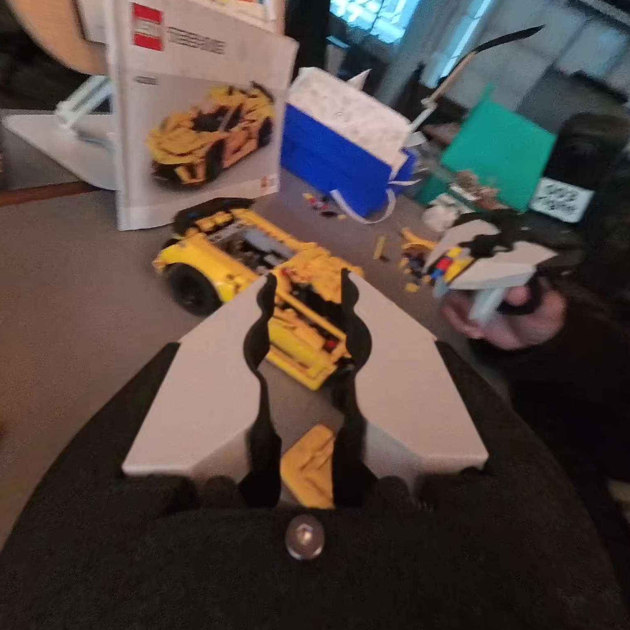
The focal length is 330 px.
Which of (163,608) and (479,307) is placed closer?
(163,608)

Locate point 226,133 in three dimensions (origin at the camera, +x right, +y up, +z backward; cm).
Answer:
(-10.2, 21.0, -37.6)

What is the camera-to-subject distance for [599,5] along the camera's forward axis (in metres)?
4.324

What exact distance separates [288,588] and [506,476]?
4.3 cm

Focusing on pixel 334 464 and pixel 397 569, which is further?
pixel 334 464

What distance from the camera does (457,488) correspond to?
0.200ft

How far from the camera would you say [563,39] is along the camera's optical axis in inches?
190.73

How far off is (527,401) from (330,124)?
55.8 centimetres

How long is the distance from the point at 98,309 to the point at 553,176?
14.88 inches

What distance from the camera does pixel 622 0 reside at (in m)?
4.153

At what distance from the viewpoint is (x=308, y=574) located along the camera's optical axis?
0.047 meters

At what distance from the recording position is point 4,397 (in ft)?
0.615

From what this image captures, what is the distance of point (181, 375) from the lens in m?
0.083

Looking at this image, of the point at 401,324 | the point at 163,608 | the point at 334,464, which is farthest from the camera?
the point at 334,464

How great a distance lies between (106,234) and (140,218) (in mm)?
34

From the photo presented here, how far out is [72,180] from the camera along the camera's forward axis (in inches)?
13.50

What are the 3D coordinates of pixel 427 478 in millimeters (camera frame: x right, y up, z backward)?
(21, -31, -64)

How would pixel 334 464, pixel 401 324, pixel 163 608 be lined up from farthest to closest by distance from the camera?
pixel 334 464 → pixel 401 324 → pixel 163 608

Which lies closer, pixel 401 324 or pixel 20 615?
pixel 20 615

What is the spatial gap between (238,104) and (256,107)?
0.040 m

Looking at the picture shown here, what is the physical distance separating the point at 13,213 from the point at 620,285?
1409mm

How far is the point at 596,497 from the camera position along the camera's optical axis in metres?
0.302

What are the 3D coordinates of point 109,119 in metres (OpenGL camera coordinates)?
(-0.286, 0.273, -0.452)
